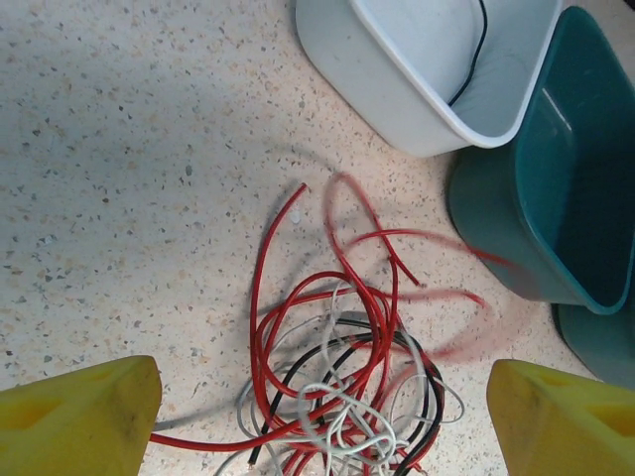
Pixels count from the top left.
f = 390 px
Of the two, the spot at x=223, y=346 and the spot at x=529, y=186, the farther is the spot at x=529, y=186.
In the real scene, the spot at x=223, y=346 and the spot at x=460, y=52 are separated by 12.0 inches, point to point.
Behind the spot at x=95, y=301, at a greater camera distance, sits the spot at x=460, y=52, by 6.5 inches.
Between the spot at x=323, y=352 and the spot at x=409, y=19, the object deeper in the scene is the spot at x=409, y=19.
